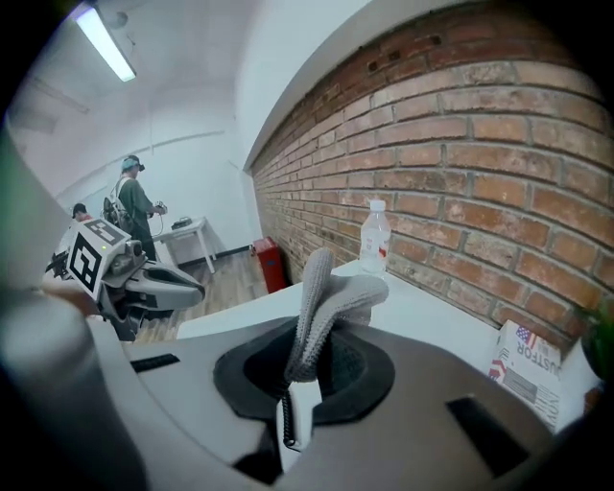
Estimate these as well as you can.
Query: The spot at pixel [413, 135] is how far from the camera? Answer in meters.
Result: approximately 0.249 meters
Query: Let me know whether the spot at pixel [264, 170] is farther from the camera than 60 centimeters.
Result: yep
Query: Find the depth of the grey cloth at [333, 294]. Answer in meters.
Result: approximately 0.103 meters
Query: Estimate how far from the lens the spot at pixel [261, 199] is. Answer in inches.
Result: approximately 74.1 inches
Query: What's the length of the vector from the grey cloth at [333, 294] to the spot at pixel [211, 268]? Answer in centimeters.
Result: approximately 236.8 centimeters
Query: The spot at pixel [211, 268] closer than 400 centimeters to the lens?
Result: yep
